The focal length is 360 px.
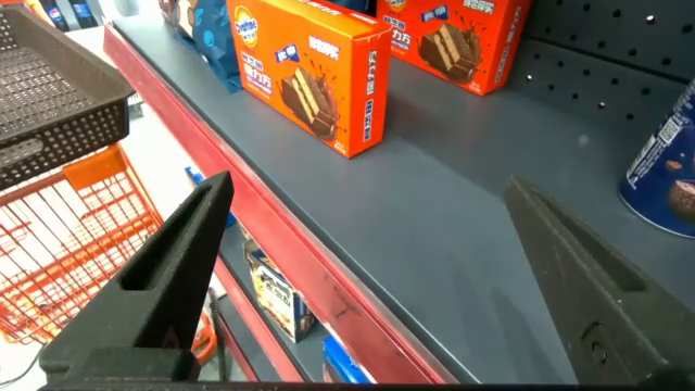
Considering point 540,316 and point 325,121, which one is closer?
point 540,316

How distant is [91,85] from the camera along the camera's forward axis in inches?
22.71

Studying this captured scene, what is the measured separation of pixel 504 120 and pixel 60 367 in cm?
38.1

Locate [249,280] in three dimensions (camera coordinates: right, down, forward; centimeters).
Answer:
(-17.9, 16.5, 66.6)

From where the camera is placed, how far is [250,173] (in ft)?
1.067

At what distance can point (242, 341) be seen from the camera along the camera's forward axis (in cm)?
92.9

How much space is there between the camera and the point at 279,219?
0.981 feet

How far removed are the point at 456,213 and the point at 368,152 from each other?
98 millimetres

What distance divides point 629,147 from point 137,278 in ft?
1.303

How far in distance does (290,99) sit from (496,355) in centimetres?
27.3

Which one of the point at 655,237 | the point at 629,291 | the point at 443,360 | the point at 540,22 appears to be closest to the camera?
the point at 629,291

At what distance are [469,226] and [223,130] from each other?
247 mm

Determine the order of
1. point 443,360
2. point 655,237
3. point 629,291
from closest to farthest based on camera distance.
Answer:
point 629,291, point 443,360, point 655,237

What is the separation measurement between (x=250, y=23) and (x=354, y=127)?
14.5cm

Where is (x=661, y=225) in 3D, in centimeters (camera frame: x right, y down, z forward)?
(23.3, 2.5, 26.5)

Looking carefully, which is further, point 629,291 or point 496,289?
point 496,289

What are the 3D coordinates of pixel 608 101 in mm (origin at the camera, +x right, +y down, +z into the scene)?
(253, -86, 346)

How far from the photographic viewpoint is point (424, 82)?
0.418m

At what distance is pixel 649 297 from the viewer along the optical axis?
0.076 metres

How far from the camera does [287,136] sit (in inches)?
13.66

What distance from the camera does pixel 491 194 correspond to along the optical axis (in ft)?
0.947

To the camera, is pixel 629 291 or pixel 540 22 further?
pixel 540 22

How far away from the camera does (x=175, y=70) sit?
44.3cm
